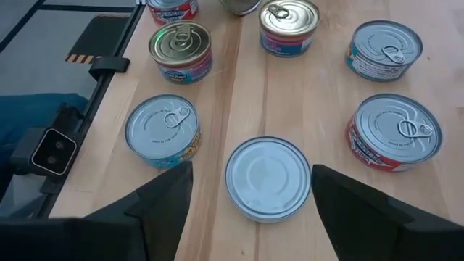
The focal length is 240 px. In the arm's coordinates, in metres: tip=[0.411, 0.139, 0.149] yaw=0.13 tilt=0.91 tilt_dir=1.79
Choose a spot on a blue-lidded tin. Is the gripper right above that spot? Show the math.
Blue-lidded tin: at (267, 177)
Going straight down, the gripper lands at: (260, 223)
Gap right in the picture ≈ 0.009 m
Gap up in the picture ≈ 0.041 m
Picture right, in the arm's axes = (cos(yaw), sin(yaw)) = (cos(0.13), sin(0.13)) = (0.992, 0.130)
Picture up, in the arm's axes = (-sin(yaw), cos(yaw)) = (-0.130, 0.992)
Move = gap right × picture right + gap up × picture up = 0.009 × (0.992, 0.130) + 0.041 × (-0.130, 0.992) = (0.004, 0.042) m
Goal = tip + move = (0.411, 0.139) + (0.004, 0.042) = (0.415, 0.181) m
Distance to move = √(0.004² + 0.042²) = 0.042 m
Lined up (within 0.02 m)? 0.042 ≥ 0.02, so no
